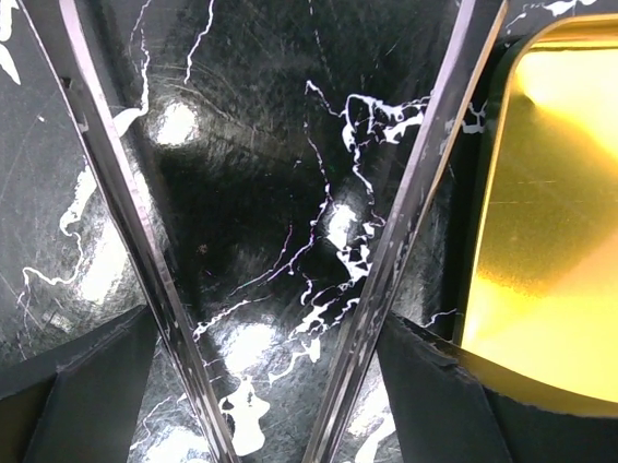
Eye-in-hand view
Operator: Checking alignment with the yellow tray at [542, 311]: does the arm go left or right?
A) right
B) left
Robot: A
